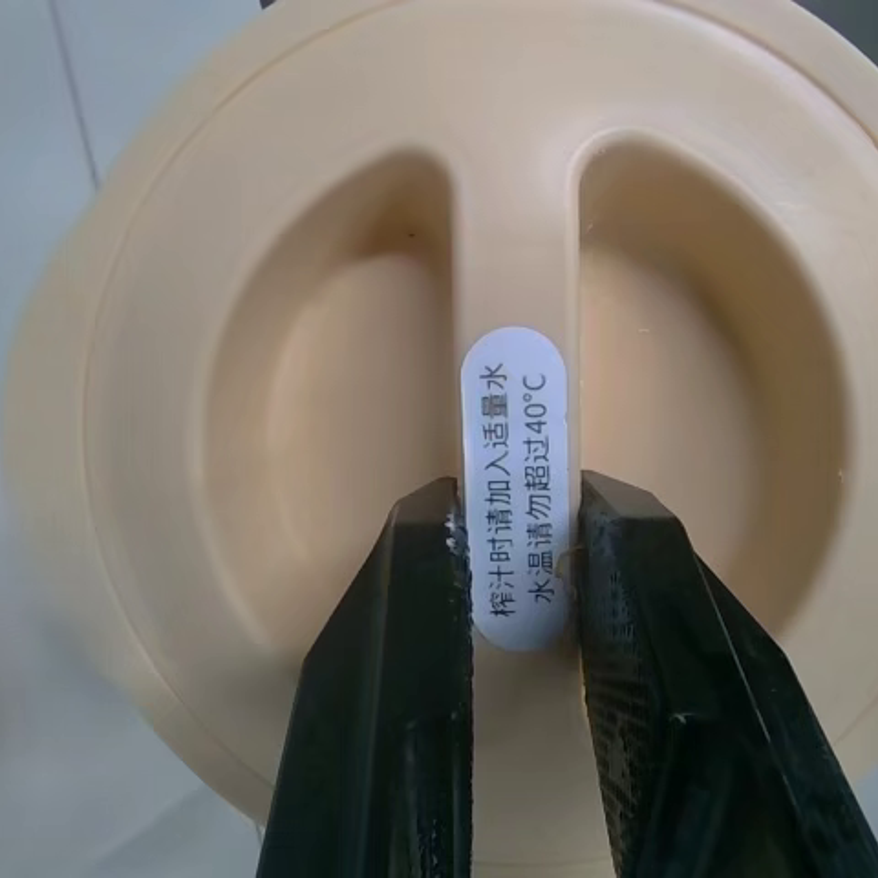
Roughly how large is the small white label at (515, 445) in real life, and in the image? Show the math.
Actual size ≈ 4.0 cm
Edge pixels: (512, 326), (521, 649)
Size in the image = √((521 − 512)² + (649 − 326)²) = 323 px
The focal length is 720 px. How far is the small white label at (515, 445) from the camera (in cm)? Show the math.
Depth = focal length × actual size ÷ size in the image = 720 × 4.0 ÷ 323 = 8.9 cm
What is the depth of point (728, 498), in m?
0.10
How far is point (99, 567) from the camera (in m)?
0.10
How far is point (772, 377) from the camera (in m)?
0.10
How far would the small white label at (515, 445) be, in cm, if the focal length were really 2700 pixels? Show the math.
Depth = focal length × actual size ÷ size in the image = 2700 × 4.0 ÷ 323 = 33.4 cm
